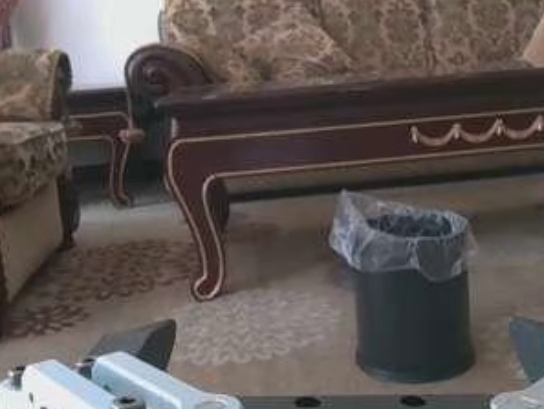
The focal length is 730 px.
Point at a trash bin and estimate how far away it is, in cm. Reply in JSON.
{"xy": [403, 250], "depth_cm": 126.0}
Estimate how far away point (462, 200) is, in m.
2.675
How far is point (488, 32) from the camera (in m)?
3.555
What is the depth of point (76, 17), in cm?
368.8
